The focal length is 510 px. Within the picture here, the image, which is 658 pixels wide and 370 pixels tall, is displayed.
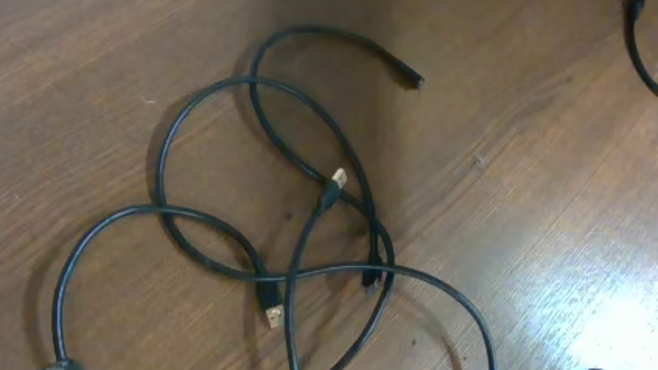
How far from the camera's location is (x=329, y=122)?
416 millimetres

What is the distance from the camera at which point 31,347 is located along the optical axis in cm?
30.5

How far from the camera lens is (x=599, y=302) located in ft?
1.330

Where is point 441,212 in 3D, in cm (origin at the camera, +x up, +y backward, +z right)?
(-2.2, -40.7, 9.1)

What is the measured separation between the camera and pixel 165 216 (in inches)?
13.95

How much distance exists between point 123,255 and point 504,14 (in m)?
0.427

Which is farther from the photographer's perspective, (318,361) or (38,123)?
(38,123)

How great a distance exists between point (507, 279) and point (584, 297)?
0.070 meters

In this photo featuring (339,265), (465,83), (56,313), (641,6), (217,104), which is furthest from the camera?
(641,6)

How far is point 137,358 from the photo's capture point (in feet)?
1.033

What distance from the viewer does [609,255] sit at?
42.7 cm

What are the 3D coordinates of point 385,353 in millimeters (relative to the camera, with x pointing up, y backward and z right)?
(-119, -350, 40)

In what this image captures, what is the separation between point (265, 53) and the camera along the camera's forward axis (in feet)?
1.422

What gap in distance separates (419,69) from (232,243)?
9.26 inches

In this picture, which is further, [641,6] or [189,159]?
[641,6]

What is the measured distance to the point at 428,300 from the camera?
37.3 centimetres

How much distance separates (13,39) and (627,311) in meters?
0.532

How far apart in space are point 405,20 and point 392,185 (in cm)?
17.5

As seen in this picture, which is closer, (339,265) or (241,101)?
(339,265)

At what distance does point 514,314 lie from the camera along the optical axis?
38.4 cm

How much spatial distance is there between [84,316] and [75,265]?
35mm

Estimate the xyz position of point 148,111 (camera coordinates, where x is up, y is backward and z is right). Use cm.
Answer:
(5.5, -38.8, -13.6)

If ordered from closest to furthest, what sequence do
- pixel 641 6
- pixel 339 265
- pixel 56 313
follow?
1. pixel 56 313
2. pixel 339 265
3. pixel 641 6
